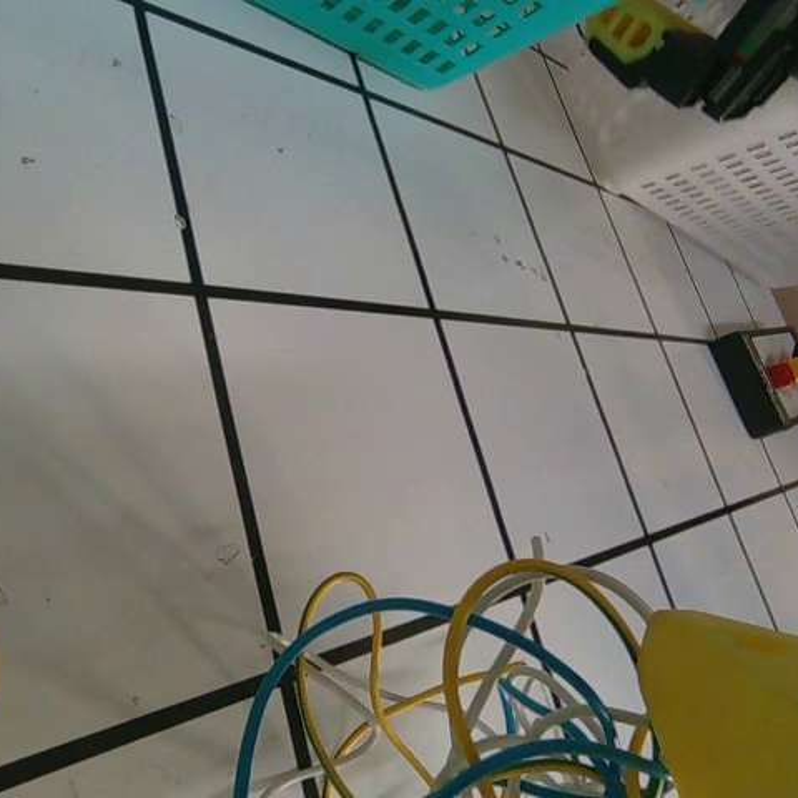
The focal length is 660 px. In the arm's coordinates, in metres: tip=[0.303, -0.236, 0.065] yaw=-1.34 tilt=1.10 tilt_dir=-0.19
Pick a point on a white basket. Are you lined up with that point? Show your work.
White basket: at (748, 183)
Going straight down, the gripper lands at: (140, 672)
Error right in the picture ~ 0.322 m
Error up in the picture ~ 0.286 m
Picture right, in the arm's axes = (cos(yaw), sin(yaw)) = (cos(-1.34), sin(-1.34)) = (0.229, -0.973)
Picture up, in the arm's axes = (-sin(yaw), cos(yaw)) = (0.973, 0.229)
Move = error right * picture right + error up * picture up = 0.322 * (0.229, -0.973) + 0.286 * (0.973, 0.229) = (0.352, -0.248) m
Goal = tip + move = (0.303, -0.236) + (0.352, -0.248) = (0.655, -0.484) m
Length of the move = sqrt(0.352**2 + (-0.248)**2) = 0.431 m
Lined up (within 0.02 m)? 0.431 >= 0.02, so no
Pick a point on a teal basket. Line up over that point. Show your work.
Teal basket: at (428, 42)
Going straight down, the gripper lands at: (140, 672)
Error right in the picture ~ 0.076 m
Error up in the picture ~ 0.234 m
Picture right, in the arm's axes = (cos(yaw), sin(yaw)) = (cos(-1.34), sin(-1.34)) = (0.229, -0.973)
Picture up, in the arm's axes = (-sin(yaw), cos(yaw)) = (0.973, 0.229)
Move = error right * picture right + error up * picture up = 0.076 * (0.229, -0.973) + 0.234 * (0.973, 0.229) = (0.245, -0.020) m
Goal = tip + move = (0.303, -0.236) + (0.245, -0.020) = (0.548, -0.256) m
Length of the move = sqrt(0.245**2 + (-0.020)**2) = 0.246 m
Lined up to begin with (within 0.02 m)? 0.246 >= 0.02, so no
